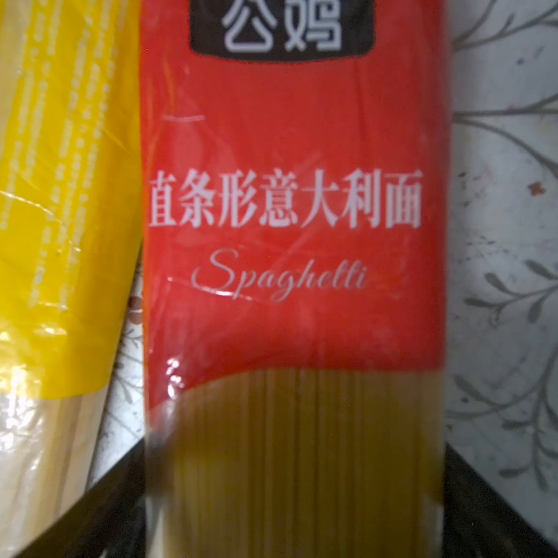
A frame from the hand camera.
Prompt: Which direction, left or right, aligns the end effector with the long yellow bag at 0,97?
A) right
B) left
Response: B

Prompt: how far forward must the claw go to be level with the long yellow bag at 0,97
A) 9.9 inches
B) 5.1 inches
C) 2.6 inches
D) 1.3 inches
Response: D

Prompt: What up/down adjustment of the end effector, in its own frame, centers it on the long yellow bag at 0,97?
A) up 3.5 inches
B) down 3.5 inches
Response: A

